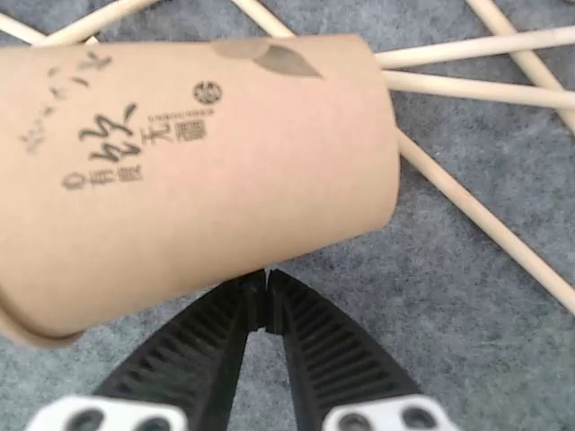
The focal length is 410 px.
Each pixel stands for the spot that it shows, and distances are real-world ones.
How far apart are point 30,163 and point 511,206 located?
0.436ft

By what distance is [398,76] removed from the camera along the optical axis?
13.5cm

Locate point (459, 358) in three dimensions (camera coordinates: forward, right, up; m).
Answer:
(0.130, 0.056, -0.046)

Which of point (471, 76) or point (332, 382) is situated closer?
point (332, 382)

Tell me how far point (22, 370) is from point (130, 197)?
106mm

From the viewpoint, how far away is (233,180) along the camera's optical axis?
0.08m

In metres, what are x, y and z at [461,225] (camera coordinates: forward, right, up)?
(0.133, 0.057, -0.004)

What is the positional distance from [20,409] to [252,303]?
9.4cm

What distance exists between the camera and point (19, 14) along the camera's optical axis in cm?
14.8

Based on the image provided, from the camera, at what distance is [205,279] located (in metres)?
0.09

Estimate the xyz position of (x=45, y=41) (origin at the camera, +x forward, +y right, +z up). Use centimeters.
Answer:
(14.4, -8.4, 6.0)

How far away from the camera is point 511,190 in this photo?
133mm

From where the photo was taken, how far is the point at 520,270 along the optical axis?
13.1cm

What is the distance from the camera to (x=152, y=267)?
0.08 meters

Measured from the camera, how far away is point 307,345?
0.10 meters

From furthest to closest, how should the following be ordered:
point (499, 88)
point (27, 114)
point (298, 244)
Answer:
point (499, 88)
point (298, 244)
point (27, 114)

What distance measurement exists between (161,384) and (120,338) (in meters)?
0.07

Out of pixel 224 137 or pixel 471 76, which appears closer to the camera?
pixel 224 137

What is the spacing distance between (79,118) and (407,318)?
10.9 centimetres

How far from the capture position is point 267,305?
0.13 m

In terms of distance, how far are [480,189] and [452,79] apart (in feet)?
0.12

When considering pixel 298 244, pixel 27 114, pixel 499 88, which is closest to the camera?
pixel 27 114

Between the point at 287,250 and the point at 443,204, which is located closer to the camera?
the point at 287,250
